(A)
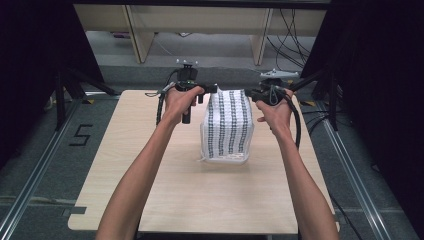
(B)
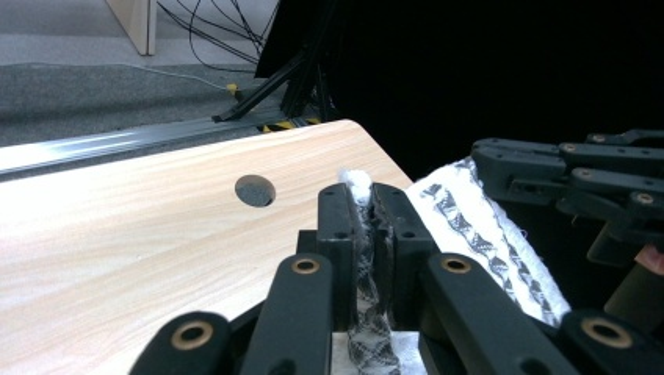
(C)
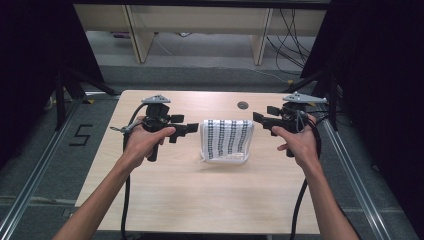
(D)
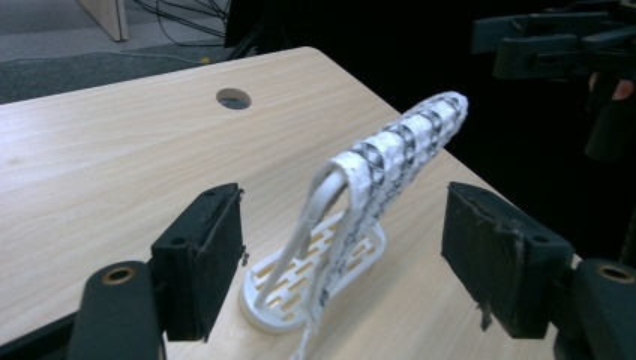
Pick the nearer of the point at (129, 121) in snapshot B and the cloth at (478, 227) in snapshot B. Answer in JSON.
{"estimate": "cloth at (478, 227) in snapshot B"}
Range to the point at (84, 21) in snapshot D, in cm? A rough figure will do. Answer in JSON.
{"estimate_cm": 149}
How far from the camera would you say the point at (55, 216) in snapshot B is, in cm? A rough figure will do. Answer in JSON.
{"estimate_cm": 30}
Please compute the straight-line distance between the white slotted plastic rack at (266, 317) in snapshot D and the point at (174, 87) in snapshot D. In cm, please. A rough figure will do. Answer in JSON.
{"estimate_cm": 34}
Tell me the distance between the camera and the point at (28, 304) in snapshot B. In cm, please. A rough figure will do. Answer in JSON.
{"estimate_cm": 25}
